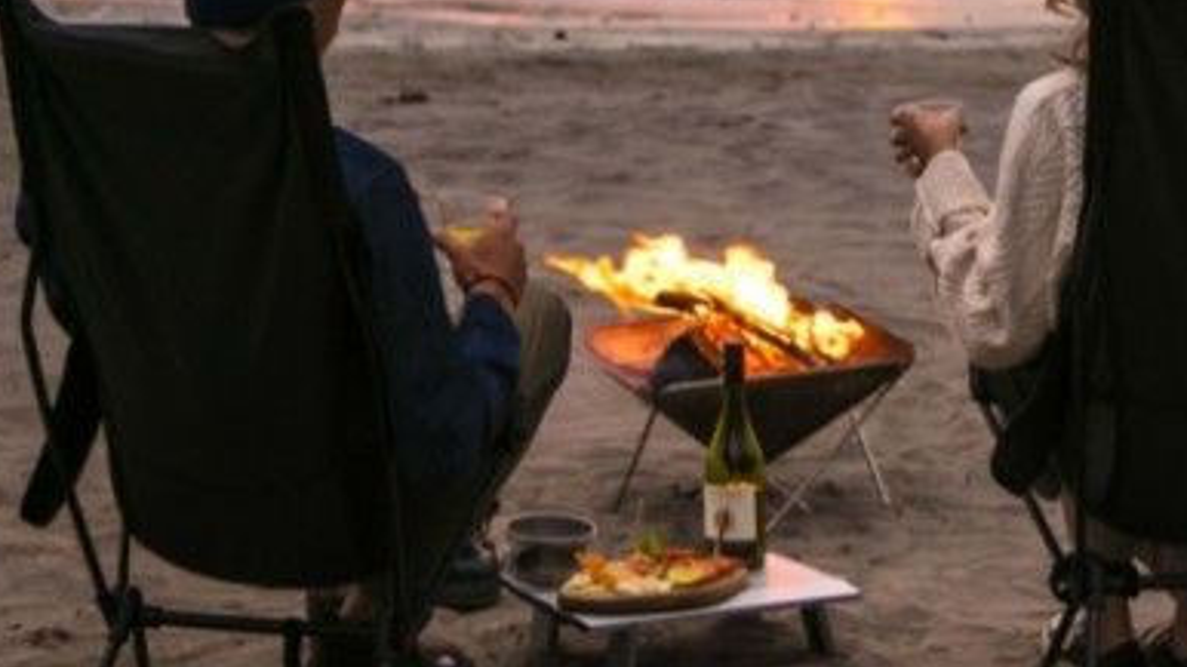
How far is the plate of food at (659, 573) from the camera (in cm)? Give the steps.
Opposite edges: (561, 583), (761, 565)
Real size: about 34.2 cm
Size in pixels = sqrt((761 - 561)^2 + (583 - 565)^2) = 201 px
Focal length: about 2980 px
Depth = focal length * real size / size in pixels = 2980 * 34.2 / 201 = 507.0 cm
